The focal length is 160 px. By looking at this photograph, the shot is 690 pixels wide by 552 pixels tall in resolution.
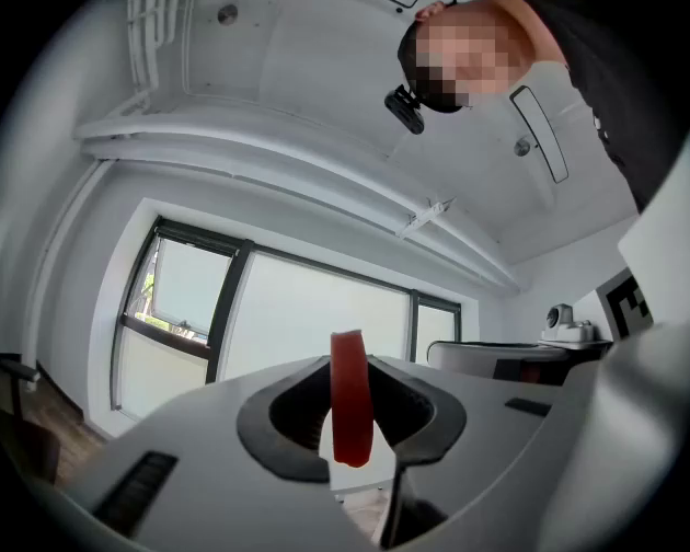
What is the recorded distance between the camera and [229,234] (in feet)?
3.809

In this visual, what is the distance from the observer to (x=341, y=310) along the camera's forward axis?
146.3 cm

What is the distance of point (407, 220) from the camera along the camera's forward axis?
112.3 centimetres

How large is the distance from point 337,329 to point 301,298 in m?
0.411

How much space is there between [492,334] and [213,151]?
11.378 ft

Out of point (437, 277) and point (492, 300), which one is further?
point (492, 300)

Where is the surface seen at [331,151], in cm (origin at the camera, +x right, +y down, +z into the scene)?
(-7.2, -63.5, 72.8)

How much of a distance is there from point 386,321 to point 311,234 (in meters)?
1.105

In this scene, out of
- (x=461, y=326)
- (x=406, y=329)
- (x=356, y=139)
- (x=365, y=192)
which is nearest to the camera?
(x=365, y=192)

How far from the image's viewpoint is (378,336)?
1543 mm

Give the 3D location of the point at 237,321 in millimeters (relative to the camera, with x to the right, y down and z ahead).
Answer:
(-815, 344, 1107)

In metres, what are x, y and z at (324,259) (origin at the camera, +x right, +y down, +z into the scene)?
(-0.166, -0.139, 1.345)

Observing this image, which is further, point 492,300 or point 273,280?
point 492,300

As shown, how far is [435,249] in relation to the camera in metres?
1.332

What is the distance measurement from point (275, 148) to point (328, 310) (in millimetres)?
1215

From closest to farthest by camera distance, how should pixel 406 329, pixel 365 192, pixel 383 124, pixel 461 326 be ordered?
pixel 365 192
pixel 383 124
pixel 406 329
pixel 461 326

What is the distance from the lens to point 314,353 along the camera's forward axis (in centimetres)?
127.8

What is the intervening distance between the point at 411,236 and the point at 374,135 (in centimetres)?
103.8

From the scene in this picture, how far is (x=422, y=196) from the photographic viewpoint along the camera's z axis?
36.66 inches

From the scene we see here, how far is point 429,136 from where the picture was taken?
109.0cm

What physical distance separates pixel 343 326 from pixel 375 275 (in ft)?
1.812

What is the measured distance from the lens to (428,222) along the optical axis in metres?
1.198

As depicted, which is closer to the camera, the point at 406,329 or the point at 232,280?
the point at 232,280
